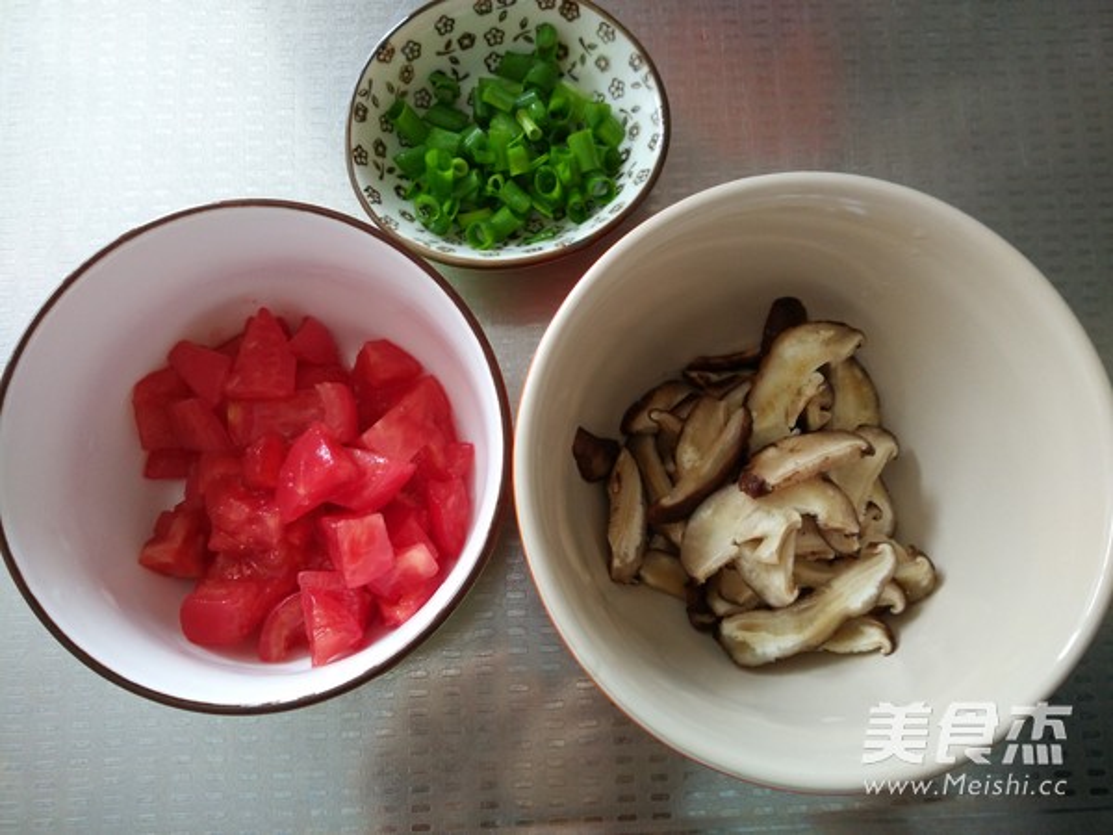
Q: If I'm looking through this camera, how far away is the red tomato piece at (x=227, y=609)?
A: 313 mm
